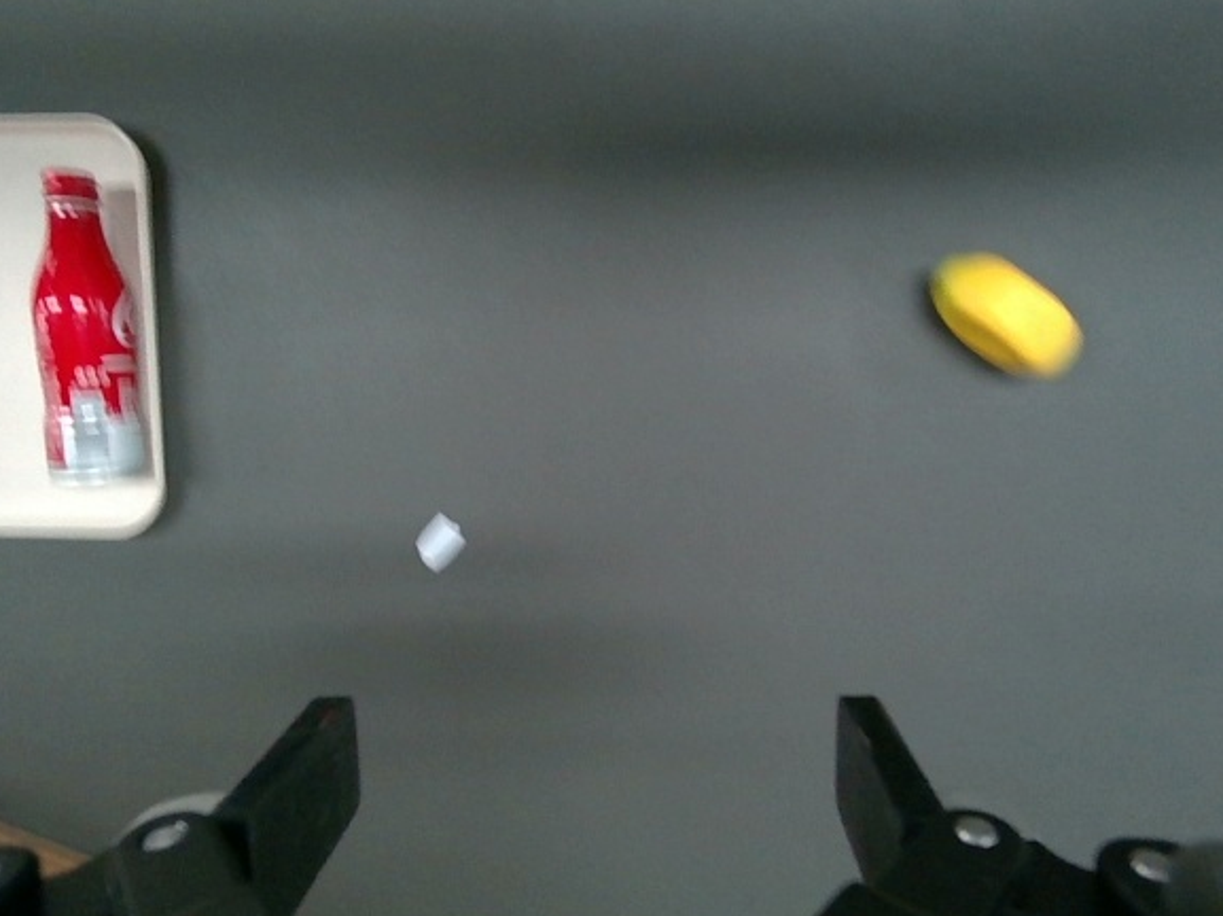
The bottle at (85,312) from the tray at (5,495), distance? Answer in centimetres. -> 14.9 centimetres
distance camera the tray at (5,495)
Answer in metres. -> 0.553 metres
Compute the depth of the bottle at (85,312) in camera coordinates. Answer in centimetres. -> 51.6 centimetres
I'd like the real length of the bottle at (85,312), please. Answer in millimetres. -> 201 millimetres
